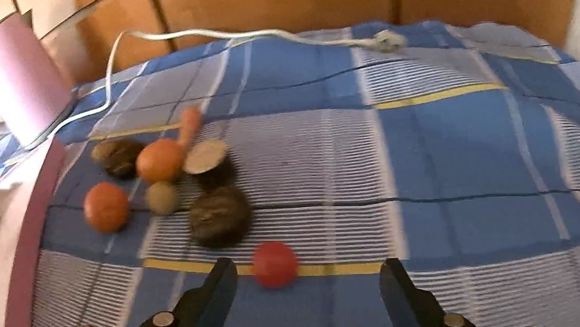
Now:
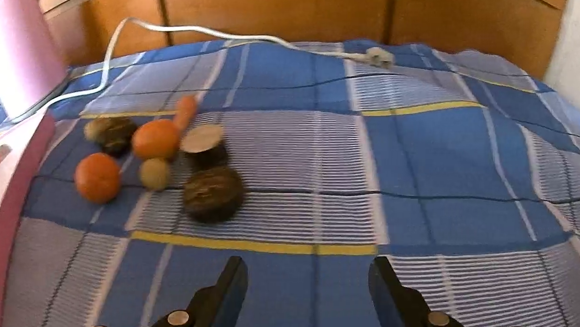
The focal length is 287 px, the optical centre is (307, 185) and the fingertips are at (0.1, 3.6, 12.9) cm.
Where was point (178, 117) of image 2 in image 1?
[183, 130]
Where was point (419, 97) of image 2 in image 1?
[435, 83]
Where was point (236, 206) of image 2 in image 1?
[245, 227]
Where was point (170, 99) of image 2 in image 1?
[175, 110]
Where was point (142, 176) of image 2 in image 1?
[150, 201]
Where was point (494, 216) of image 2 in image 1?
[520, 214]
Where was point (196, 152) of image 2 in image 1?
[199, 172]
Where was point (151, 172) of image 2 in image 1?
[158, 196]
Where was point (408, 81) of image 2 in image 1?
[422, 66]
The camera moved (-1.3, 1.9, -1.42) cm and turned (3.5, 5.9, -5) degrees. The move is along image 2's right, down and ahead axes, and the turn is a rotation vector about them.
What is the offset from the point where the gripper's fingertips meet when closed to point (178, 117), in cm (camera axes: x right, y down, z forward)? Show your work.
Same point in image 1: (183, 130)
Lens distortion: too large to triangulate
Depth by eye ≈ 24.8 cm
Right of the camera ≈ -12.3 cm
Down from the camera ≈ -6.5 cm
Offset = (right, down, depth) - fingertips = (-12.3, -6.5, 24.8) - (0.1, 3.6, 12.9) = (-12.4, -10.1, 11.9) cm
Between the fingers? no
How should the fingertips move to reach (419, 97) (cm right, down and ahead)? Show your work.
Same point in image 1: (435, 83)
Lens distortion: too large to triangulate
Depth by eye ≈ 26.0 cm
Right of the camera ≈ 11.1 cm
Down from the camera ≈ -8.7 cm
Offset = (right, down, depth) - fingertips = (11.1, -8.7, 26.0) - (0.1, 3.6, 12.9) = (11.0, -12.3, 13.1) cm
Between the fingers? no
